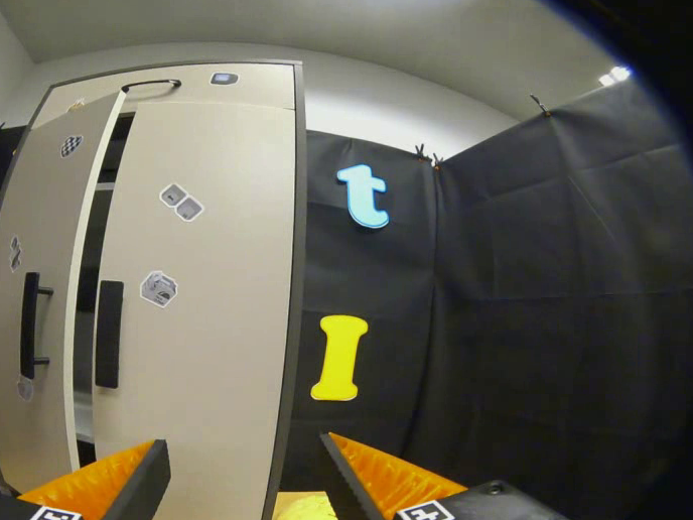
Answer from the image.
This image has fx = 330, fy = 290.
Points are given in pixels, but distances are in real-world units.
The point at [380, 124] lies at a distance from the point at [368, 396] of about one hundred twenty-six centimetres.
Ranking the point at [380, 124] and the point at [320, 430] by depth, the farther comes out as the point at [380, 124].
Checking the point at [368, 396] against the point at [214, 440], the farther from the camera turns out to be the point at [368, 396].
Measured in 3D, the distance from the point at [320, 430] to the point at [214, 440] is seventy-four centimetres.
